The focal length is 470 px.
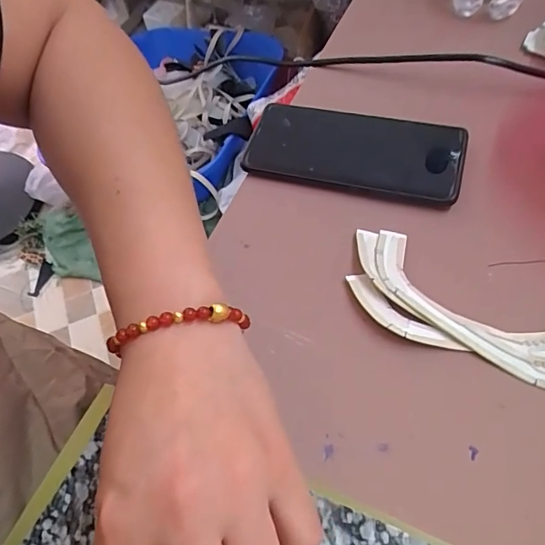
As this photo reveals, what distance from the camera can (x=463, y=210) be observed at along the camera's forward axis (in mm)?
341

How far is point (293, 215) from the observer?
0.349 metres

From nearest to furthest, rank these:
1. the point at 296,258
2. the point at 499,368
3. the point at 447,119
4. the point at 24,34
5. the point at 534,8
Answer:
1. the point at 24,34
2. the point at 499,368
3. the point at 296,258
4. the point at 447,119
5. the point at 534,8

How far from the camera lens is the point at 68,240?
1.160 meters

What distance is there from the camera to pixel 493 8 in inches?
17.27

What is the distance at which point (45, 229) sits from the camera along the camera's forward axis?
1.185m

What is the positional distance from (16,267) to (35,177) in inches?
9.17

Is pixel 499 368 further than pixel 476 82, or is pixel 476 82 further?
pixel 476 82

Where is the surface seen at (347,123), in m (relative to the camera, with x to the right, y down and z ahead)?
(0.060, -0.120, 0.380)

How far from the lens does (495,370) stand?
0.908ft

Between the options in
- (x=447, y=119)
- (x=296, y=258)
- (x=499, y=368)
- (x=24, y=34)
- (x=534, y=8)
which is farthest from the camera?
(x=534, y=8)

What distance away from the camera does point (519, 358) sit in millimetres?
277

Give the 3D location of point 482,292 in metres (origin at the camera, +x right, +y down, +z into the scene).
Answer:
(0.135, 0.013, 0.304)

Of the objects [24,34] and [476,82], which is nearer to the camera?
[24,34]

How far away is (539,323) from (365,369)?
0.109m

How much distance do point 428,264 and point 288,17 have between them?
4.347 ft

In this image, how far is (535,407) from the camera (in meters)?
0.266

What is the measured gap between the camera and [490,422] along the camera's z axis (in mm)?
264

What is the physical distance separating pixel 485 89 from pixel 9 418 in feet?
1.397

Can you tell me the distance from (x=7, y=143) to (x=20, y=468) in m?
1.372

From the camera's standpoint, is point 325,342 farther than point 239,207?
No

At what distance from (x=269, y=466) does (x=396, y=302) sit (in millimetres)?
150

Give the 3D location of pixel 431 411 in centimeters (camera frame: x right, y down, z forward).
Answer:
(9.0, 7.9, 26.8)
